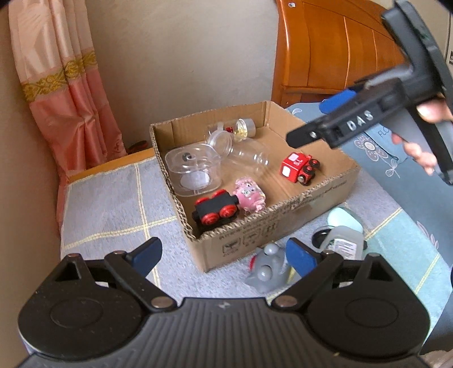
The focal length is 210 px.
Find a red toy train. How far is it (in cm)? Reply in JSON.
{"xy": [300, 168], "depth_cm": 30.3}
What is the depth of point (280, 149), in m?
0.389
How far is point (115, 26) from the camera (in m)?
0.535
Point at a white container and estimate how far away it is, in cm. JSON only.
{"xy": [344, 243], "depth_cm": 19.0}
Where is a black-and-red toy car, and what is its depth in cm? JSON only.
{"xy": [215, 211], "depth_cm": 22.2}
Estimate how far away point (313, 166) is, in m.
0.306
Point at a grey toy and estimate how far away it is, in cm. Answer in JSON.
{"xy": [267, 272], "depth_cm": 20.2}
